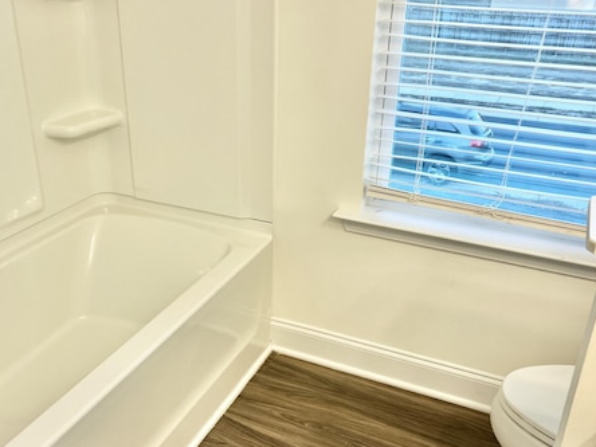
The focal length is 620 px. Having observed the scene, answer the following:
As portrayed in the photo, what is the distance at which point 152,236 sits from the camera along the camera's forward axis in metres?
2.26

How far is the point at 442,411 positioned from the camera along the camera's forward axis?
7.05 feet

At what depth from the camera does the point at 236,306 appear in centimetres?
208

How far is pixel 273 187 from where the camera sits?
7.12 feet

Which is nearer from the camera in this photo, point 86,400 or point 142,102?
point 86,400

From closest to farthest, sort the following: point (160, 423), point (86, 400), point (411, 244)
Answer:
point (86, 400)
point (160, 423)
point (411, 244)

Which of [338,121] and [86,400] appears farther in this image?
[338,121]

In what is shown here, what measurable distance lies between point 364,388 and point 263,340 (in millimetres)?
420

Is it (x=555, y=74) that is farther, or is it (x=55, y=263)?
(x=55, y=263)

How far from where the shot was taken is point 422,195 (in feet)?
6.75

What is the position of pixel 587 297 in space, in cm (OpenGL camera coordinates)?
(86, -22, -189)

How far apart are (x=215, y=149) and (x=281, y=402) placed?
2.99 ft

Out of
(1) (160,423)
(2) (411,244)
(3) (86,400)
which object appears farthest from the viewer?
(2) (411,244)

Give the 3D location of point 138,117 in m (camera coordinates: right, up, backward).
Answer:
(-0.58, 0.39, -2.24)

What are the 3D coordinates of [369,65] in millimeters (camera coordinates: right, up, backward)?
(215, 478, -1905)

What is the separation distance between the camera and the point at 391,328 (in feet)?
7.21

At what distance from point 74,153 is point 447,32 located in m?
1.34

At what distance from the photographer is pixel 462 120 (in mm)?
1926

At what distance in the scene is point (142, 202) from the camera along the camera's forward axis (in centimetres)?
237

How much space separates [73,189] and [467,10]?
1.47 metres

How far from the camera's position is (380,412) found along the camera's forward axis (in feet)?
6.96

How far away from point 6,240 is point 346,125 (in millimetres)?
1172

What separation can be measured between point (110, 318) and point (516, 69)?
1.59 metres
